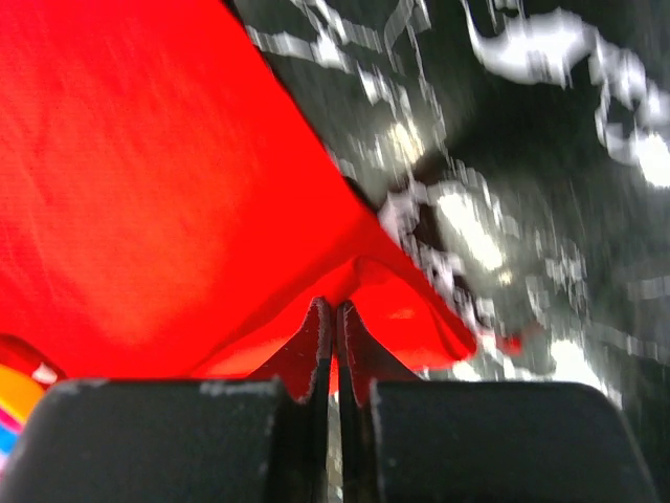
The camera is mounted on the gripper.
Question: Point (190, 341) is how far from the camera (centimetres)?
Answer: About 31.8 cm

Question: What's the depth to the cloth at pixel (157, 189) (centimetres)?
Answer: About 24.1 cm

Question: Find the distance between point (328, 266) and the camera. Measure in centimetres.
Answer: About 21.3 cm

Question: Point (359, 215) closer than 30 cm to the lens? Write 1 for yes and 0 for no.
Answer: 1

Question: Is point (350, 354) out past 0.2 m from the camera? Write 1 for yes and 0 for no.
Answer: 0

